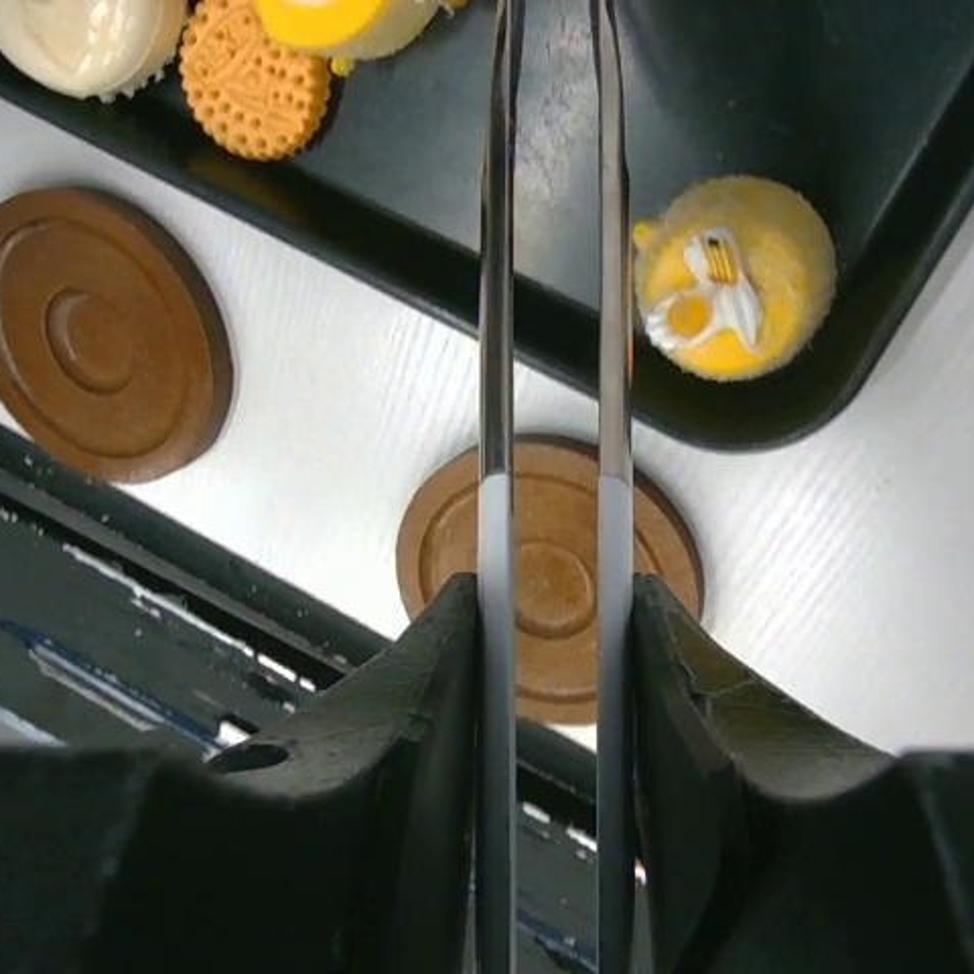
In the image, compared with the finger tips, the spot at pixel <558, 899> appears lower.
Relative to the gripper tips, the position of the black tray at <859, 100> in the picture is higher.
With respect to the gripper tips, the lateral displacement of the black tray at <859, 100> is 7.7 cm to the right.
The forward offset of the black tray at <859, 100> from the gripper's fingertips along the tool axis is 13.9 cm.
